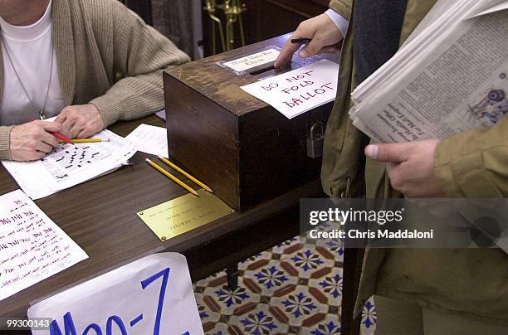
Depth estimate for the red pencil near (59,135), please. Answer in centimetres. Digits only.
250.2

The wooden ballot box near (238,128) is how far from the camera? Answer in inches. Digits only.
84.3

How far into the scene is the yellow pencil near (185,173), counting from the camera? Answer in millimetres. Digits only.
2374

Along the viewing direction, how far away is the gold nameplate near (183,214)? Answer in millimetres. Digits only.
2228

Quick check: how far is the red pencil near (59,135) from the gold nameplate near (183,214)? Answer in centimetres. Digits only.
49.2

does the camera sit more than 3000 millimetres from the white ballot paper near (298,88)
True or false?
False.

